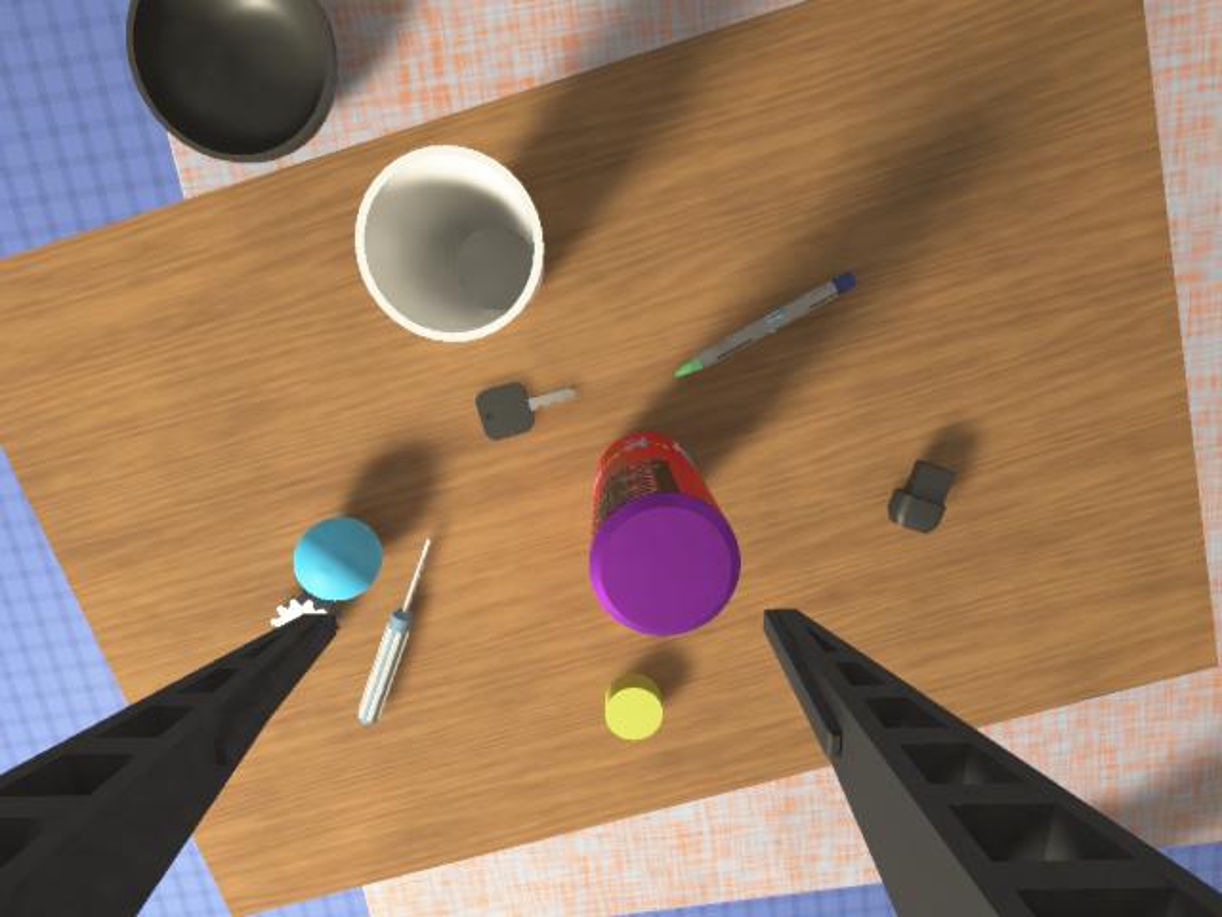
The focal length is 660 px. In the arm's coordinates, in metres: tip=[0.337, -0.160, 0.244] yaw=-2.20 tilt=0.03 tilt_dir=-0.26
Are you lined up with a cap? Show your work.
Cap: pixel (632, 707)
Where the gripper would land: (587, 430)
Error right in the picture: about 0.024 m
Error up in the picture: about -0.154 m
Picture right, in the arm's axes = (cos(yaw), sin(yaw)) = (cos(-2.20), sin(-2.20)) = (-0.589, -0.808)
Picture up, in the arm's axes = (-sin(yaw), cos(yaw)) = (0.808, -0.589)
Move = error right * picture right + error up * picture up = 0.024 * (-0.589, -0.808) + (-0.154) * (0.808, -0.589) = (-0.139, 0.071) m
Goal = tip + move = (0.337, -0.160) + (-0.139, 0.071) = (0.198, -0.089) m
Length of the move = sqrt((-0.139)^2 + 0.071^2) = 0.156 m
Lined up (within 0.02 m)? 0.156 >= 0.02, so no
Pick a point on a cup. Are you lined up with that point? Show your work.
Cup: pixel (449, 243)
Where the gripper would land: (587, 430)
Error right in the picture: about -0.064 m
Error up in the picture: about 0.093 m
Picture right, in the arm's axes = (cos(yaw), sin(yaw)) = (cos(-2.20), sin(-2.20)) = (-0.589, -0.808)
Picture up, in the arm's axes = (-sin(yaw), cos(yaw)) = (0.808, -0.589)
Move = error right * picture right + error up * picture up = -0.064 * (-0.589, -0.808) + 0.093 * (0.808, -0.589) = (0.113, -0.003) m
Goal = tip + move = (0.337, -0.160) + (0.113, -0.003) = (0.450, -0.163) m
Length of the move = sqrt(0.113^2 + (-0.003)^2) = 0.113 m
Lined up (within 0.02 m)? 0.113 >= 0.02, so no
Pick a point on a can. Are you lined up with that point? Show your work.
Can: pixel (659, 539)
Where the gripper would land: (587, 430)
Error right in the picture: about 0.028 m
Error up in the picture: about -0.017 m
Picture right, in the arm's axes = (cos(yaw), sin(yaw)) = (cos(-2.20), sin(-2.20)) = (-0.589, -0.808)
Picture up, in the arm's axes = (-sin(yaw), cos(yaw)) = (0.808, -0.589)
Move = error right * picture right + error up * picture up = 0.028 * (-0.589, -0.808) + (-0.017) * (0.808, -0.589) = (-0.030, -0.013) m
Goal = tip + move = (0.337, -0.160) + (-0.030, -0.013) = (0.307, -0.173) m
Length of the move = sqrt((-0.030)^2 + (-0.013)^2) = 0.033 m
Lined up (within 0.02 m)? 0.033 >= 0.02, so no
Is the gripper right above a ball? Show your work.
Ball: pixel (338, 558)
Where the gripper would land: (587, 430)
Error right in the picture: about -0.121 m
Error up in the picture: about -0.057 m
Picture right, in the arm's axes = (cos(yaw), sin(yaw)) = (cos(-2.20), sin(-2.20)) = (-0.589, -0.808)
Picture up, in the arm's axes = (-sin(yaw), cos(yaw)) = (0.808, -0.589)
Move = error right * picture right + error up * picture up = -0.121 * (-0.589, -0.808) + (-0.057) * (0.808, -0.589) = (0.025, 0.131) m
Goal = tip + move = (0.337, -0.160) + (0.025, 0.131) = (0.362, -0.029) m
Length of the move = sqrt(0.025^2 + 0.131^2) = 0.133 m
Lined up (within 0.02 m)? 0.133 >= 0.02, so no
